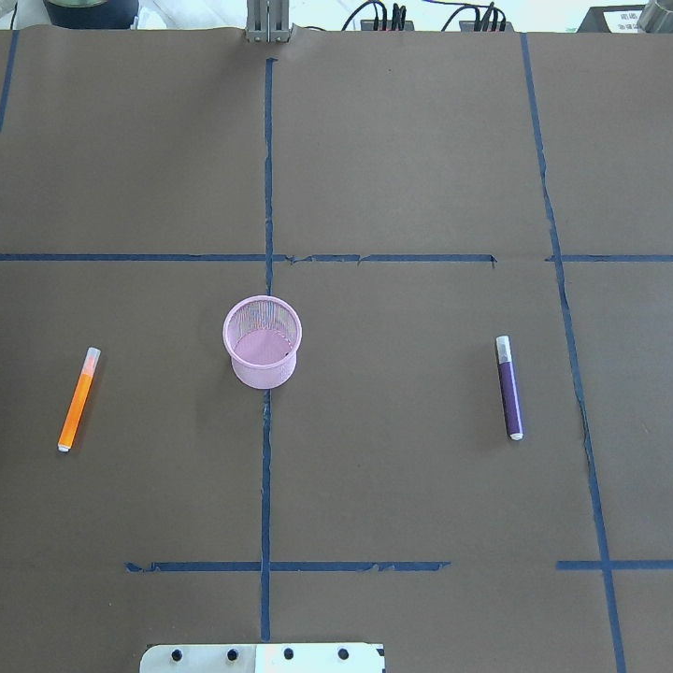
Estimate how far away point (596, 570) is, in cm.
75.8
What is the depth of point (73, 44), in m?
1.027
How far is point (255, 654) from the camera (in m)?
0.703
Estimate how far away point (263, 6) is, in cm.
96.7
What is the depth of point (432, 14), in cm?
119.7
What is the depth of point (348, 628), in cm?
73.3
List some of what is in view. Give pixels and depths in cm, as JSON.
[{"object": "blue pot with lid", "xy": [77, 14], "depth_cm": 109.9}, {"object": "purple highlighter pen", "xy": [510, 397], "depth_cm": 82.4}, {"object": "steel cup", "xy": [654, 18], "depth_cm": 108.1}, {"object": "aluminium frame post", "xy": [267, 21], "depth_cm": 99.0}]
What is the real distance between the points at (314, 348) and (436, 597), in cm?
33.1
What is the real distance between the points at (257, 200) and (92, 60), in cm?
36.6
